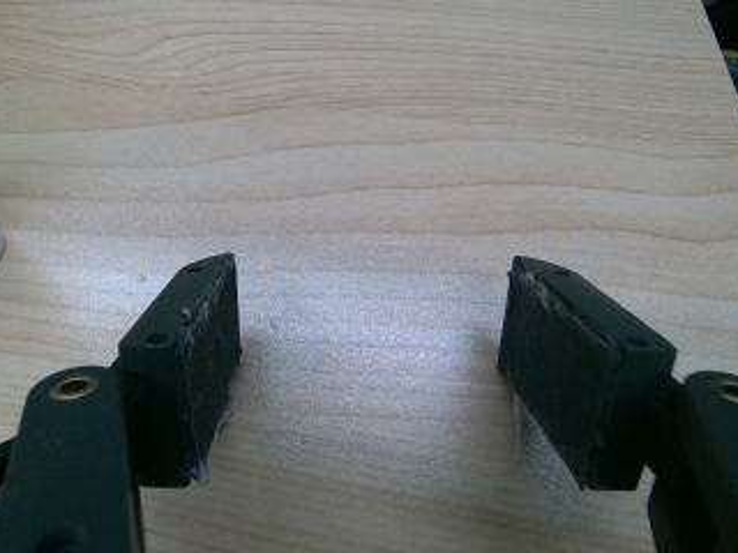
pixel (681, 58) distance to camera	6 inches
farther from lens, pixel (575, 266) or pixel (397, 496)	pixel (575, 266)
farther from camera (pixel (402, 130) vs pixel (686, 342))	pixel (402, 130)
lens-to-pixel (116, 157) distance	5 inches
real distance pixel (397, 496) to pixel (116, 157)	4 inches
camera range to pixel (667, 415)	3 inches
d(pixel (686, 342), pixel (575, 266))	1 inch
